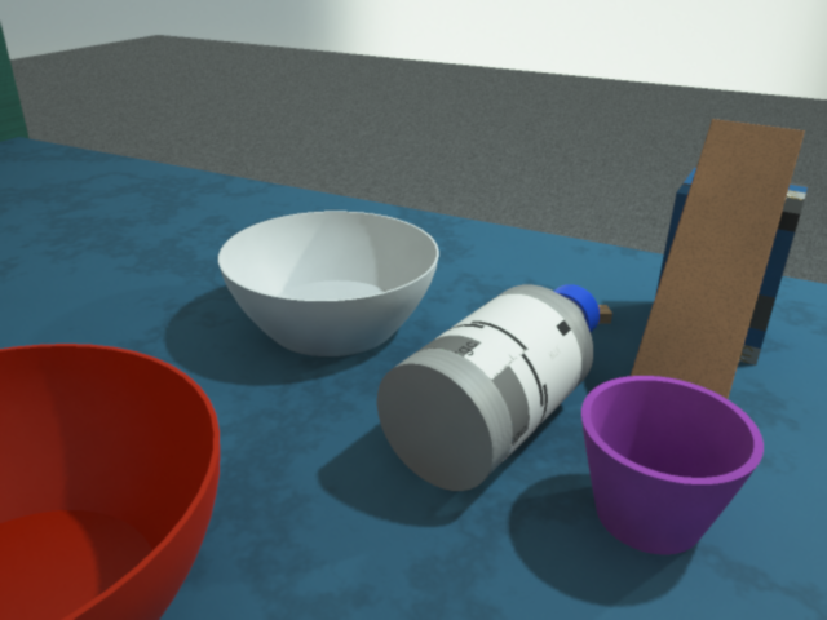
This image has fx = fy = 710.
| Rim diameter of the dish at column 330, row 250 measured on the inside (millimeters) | 123 mm |
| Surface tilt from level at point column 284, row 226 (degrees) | 78° |
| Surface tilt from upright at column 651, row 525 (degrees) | 15° |
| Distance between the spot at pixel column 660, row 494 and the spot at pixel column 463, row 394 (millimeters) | 79 mm |
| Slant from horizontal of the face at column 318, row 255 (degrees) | 61° |
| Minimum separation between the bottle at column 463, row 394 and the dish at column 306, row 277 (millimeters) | 39 mm |
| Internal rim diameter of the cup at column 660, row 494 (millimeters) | 60 mm |
